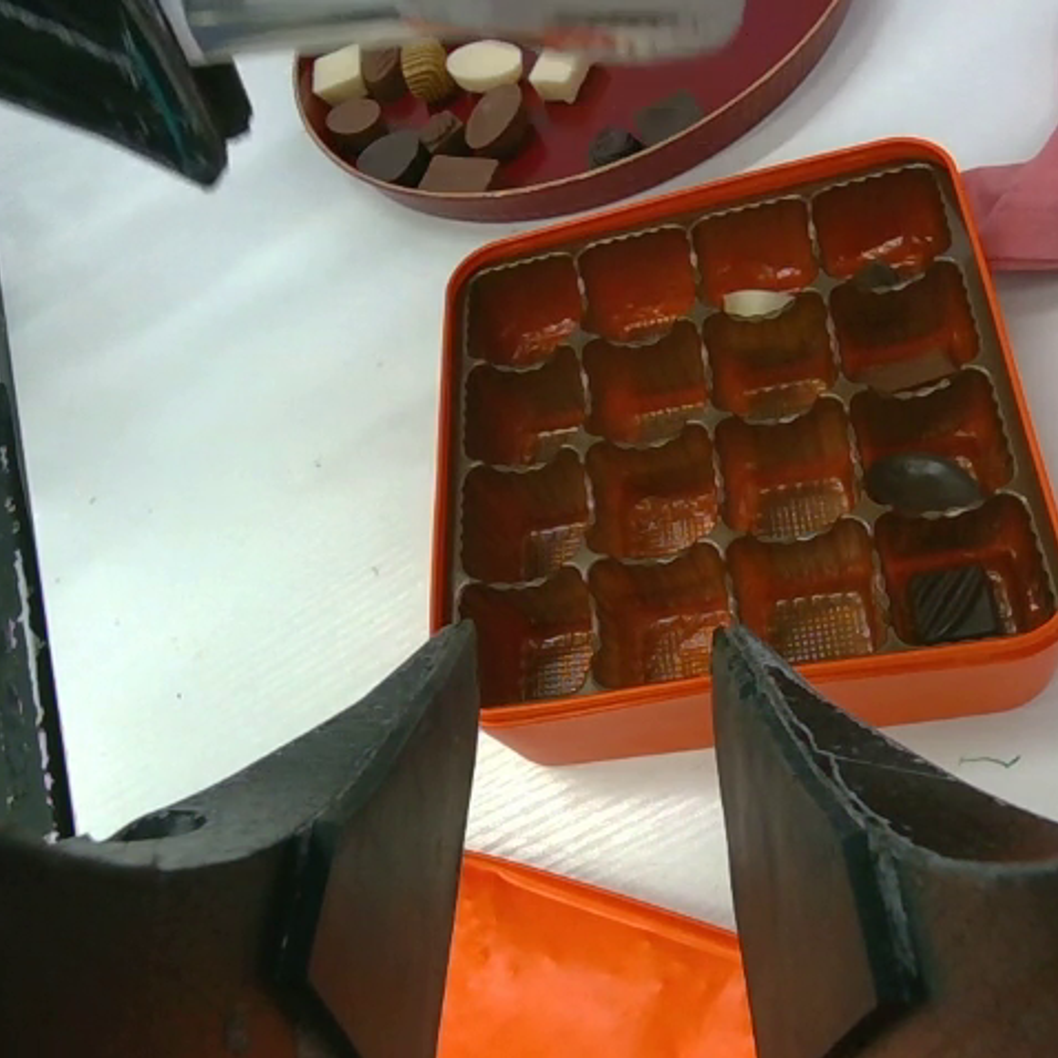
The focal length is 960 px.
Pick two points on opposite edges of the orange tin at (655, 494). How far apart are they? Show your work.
Real size ≈ 18.4 cm
Edges: (437, 547), (1025, 405)
Size in the image = √((1025 - 437)² + (547 - 405)²) = 605 px
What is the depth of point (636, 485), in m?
0.335
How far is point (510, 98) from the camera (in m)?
0.448
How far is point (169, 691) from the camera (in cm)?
38.9
